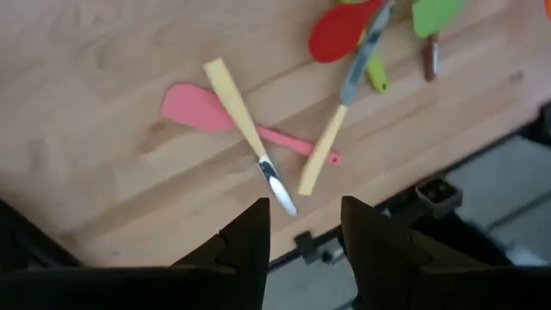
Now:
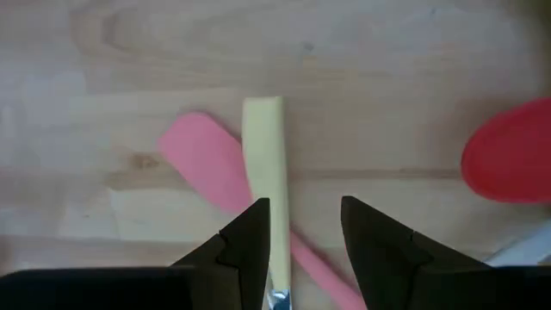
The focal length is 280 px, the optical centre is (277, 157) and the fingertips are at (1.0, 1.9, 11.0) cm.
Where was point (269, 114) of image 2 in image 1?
[218, 67]
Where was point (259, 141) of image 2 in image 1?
[220, 83]
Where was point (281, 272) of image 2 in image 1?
[259, 146]
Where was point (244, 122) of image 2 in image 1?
[210, 76]
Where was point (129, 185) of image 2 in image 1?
[152, 146]
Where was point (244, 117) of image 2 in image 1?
[208, 74]
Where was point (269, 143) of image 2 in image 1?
[226, 81]
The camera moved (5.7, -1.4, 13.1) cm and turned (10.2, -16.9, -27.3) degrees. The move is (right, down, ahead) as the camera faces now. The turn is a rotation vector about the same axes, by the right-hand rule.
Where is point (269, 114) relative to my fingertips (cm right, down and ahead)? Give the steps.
Same point in image 1: (218, 67)
Lens distortion: small
Without the rotation = (218, 67) rotated by (-10.2, 16.9, 27.3) degrees = (334, 121)
Parallax in x = 334 - 269 = 65 px
Pixels from centre = 334 - 277 = 57 px
Depth = (focal length * move right - pixels from centre * move ahead) / parallax = (280 * 5.7 - 57 * 13.1) / 65 = (1596 - 746.7) / 65 = 849.3 / 65 = 13.1 cm
Right of the camera = (x - centre x) * depth / focal length = (269 - 277) * 13.1 / 280 = -0.4 cm
Down from the camera = (y - centre y) * depth / focal length = (114 - 157) * 13.1 / 280 = -2.0 cm
Offset = (right, down, depth) - fingertips = (-0.4, -2.0, 13.1) - (1.0, 1.9, 11.0) = (-1.4, -3.9, 2.1) cm
If I closed now, would that point be between the fingertips? no
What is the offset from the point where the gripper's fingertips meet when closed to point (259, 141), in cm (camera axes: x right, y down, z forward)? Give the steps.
Same point in image 1: (220, 83)
Lens distortion: small
Without the rotation = (220, 83) rotated by (-10.2, 16.9, 27.3) degrees = (328, 135)
Parallax in x = 328 - 259 = 69 px
Pixels from centre = 328 - 277 = 51 px
Depth = (focal length * move right - pixels from centre * move ahead) / parallax = (280 * 5.7 - 51 * 13.1) / 69 = (1596 - 668.1) / 69 = 927.9 / 69 = 13.4 cm
Right of the camera = (x - centre x) * depth / focal length = (259 - 277) * 13.4 / 280 = -0.9 cm
Down from the camera = (y - centre y) * depth / focal length = (141 - 157) * 13.4 / 280 = -0.8 cm
Offset = (right, down, depth) - fingertips = (-0.9, -0.8, 13.4) - (1.0, 1.9, 11.0) = (-1.9, -2.7, 2.4) cm
If I closed now, would that point be between the fingertips? no
